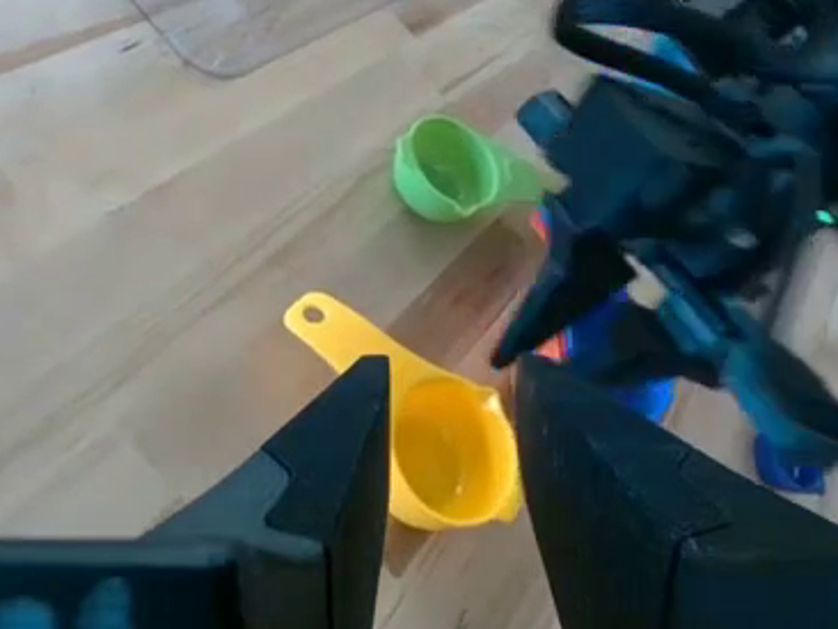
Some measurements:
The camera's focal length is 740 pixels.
farther from camera (the green cup near (459, 174) vs the yellow cup near (452, 442)) - the green cup
width (the green cup near (459, 174)) - 7.7cm
